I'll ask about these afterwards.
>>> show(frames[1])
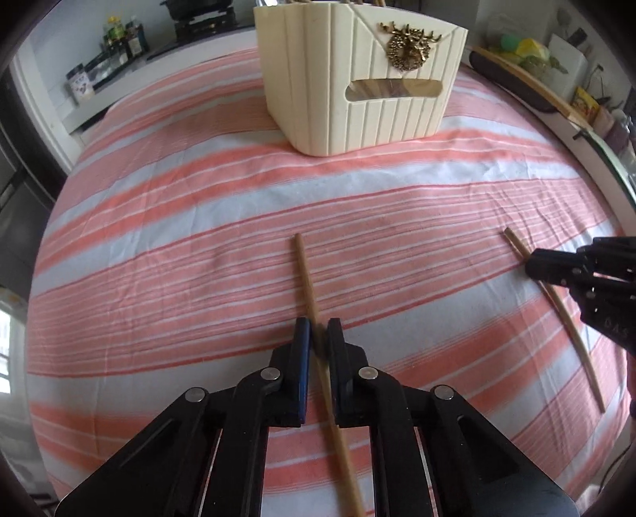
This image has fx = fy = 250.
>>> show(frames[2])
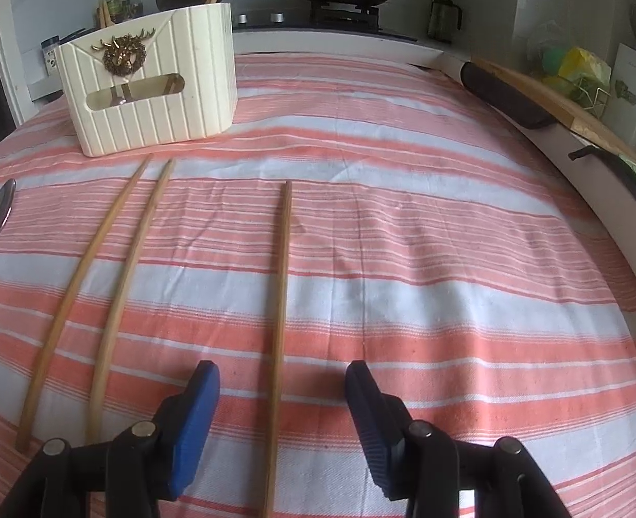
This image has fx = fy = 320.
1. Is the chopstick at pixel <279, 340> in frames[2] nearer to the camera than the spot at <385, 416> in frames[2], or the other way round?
The spot at <385, 416> in frames[2]
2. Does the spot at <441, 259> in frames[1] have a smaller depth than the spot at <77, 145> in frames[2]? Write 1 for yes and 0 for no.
1
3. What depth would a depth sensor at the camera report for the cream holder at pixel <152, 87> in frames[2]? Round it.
21 cm
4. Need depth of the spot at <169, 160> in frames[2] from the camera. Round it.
22 cm
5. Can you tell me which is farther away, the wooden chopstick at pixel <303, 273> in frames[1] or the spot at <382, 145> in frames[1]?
The spot at <382, 145> in frames[1]
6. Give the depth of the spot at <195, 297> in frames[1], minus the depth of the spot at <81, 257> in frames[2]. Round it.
-2 cm
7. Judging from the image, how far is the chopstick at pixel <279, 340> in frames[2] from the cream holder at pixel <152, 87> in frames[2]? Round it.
23 cm
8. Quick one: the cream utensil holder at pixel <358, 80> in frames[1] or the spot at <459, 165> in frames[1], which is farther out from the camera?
The spot at <459, 165> in frames[1]
